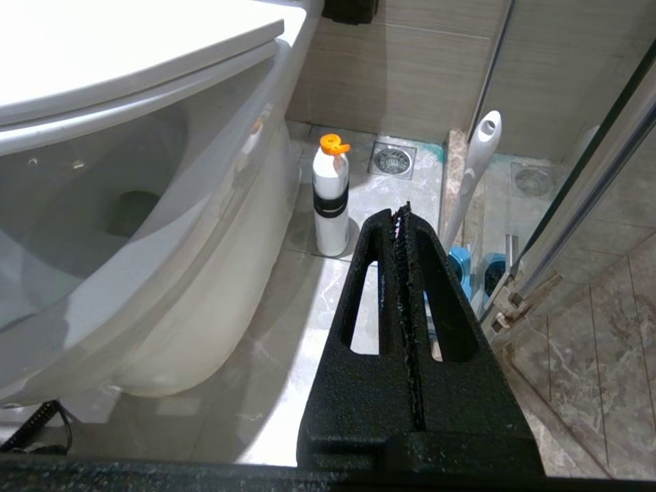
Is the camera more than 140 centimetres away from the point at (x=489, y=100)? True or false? False
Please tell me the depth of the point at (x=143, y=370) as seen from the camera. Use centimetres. 58.9 centimetres
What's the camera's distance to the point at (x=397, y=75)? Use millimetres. 842 millimetres
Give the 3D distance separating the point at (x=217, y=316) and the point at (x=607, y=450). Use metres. 0.598 metres
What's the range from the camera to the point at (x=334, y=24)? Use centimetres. 78.6 centimetres
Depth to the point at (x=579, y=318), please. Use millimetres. 717 millimetres
